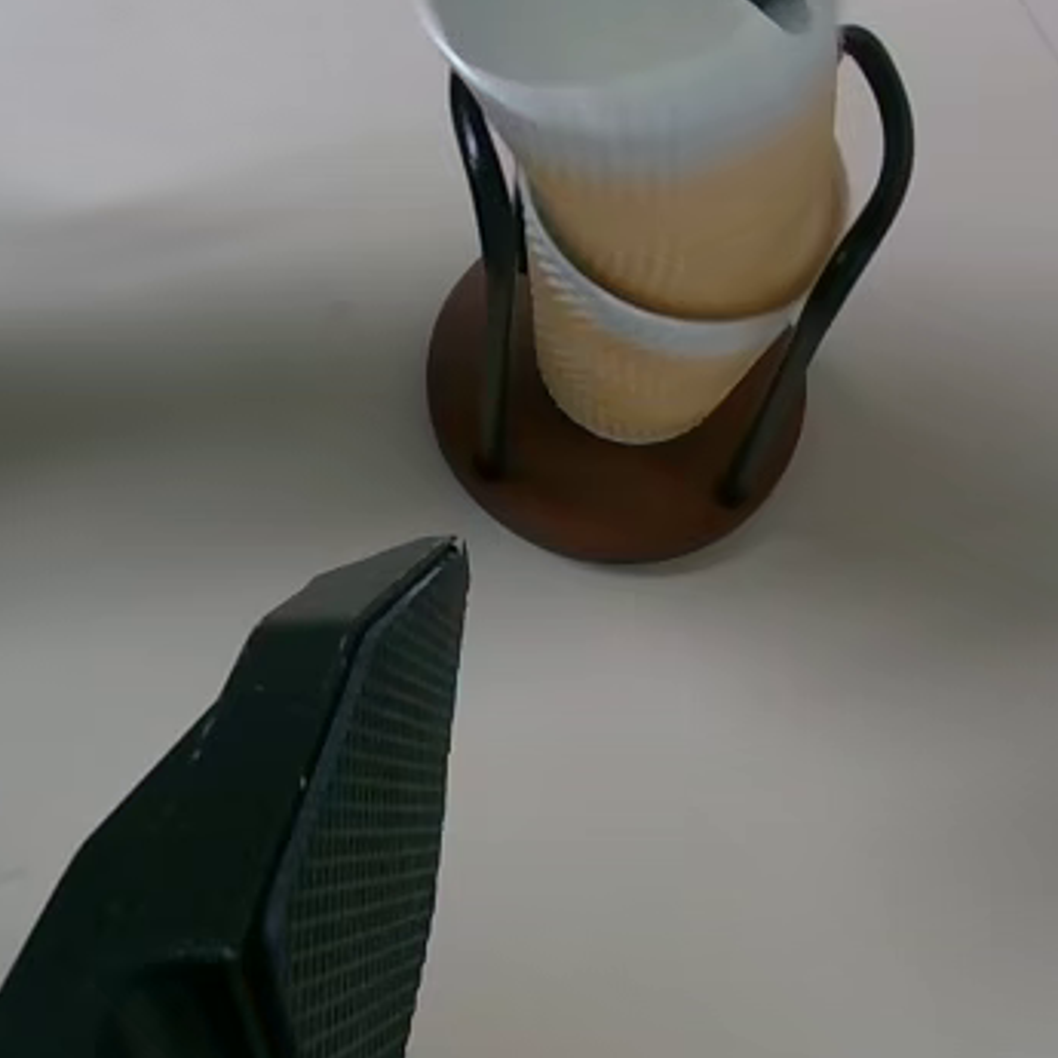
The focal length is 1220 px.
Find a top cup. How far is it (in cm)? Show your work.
Pixel: (667, 118)
Endpoints: (450, 57), (834, 65)
Size in pixels = √((834 − 450)² + (65 − 57)²) = 384 px
Real size ≈ 6.0 cm
Depth = focal length × real size / size in pixels = 1220 × 6.0 / 384 = 19.1 cm
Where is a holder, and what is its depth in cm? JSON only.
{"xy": [571, 492], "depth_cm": 31.6}
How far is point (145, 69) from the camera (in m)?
0.352
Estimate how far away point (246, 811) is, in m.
0.064
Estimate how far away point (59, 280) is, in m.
0.326
